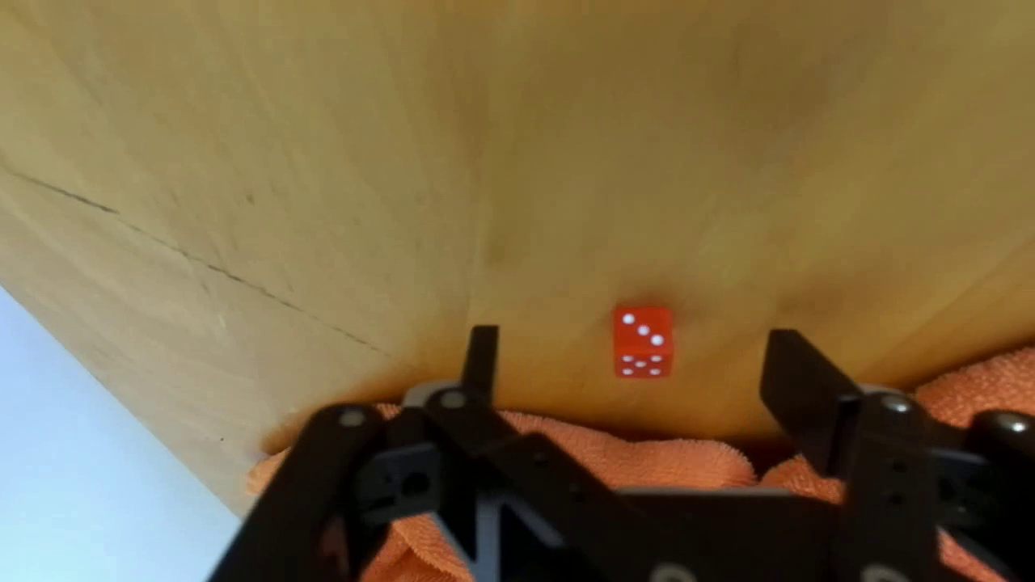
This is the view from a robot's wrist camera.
Input: the bench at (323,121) vs the red die, which is further away
(A) the red die
(B) the bench
Output: (A) the red die
Input: Would you mind estimating how wide the red die is?
(A) 10.8 cm
(B) 3.1 cm
(C) 5.8 cm
(D) 1.7 cm
Output: (D) 1.7 cm
Input: What is the true 3D distance from the orange cloth at (648,461) to the red die at (644,342)?
(A) 7.4 cm
(B) 31.2 cm
(C) 15.1 cm
Output: (A) 7.4 cm
